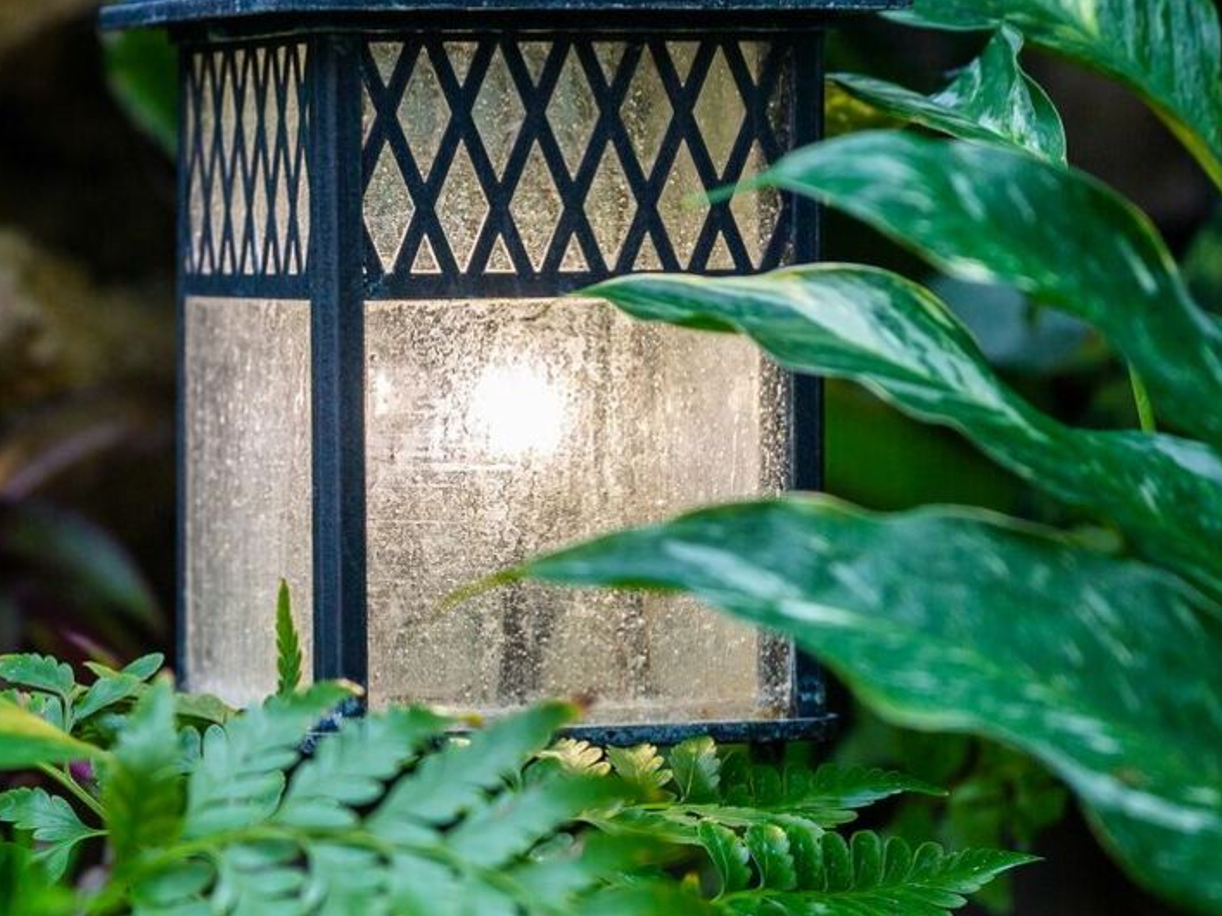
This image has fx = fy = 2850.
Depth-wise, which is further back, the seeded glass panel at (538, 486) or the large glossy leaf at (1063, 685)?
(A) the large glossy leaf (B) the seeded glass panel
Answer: B
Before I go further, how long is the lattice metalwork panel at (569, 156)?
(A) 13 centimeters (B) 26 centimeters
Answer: A
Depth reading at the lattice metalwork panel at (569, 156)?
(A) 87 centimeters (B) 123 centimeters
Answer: A
